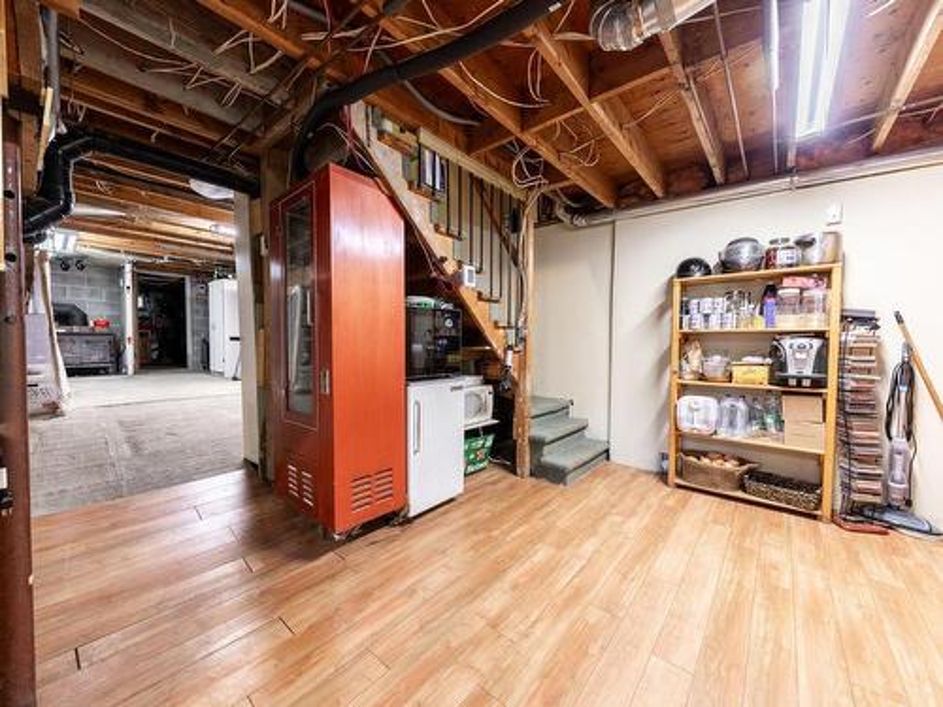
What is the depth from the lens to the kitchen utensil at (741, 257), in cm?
287.7
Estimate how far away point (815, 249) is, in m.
2.64
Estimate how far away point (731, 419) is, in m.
3.08
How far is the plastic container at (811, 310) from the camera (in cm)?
262.3
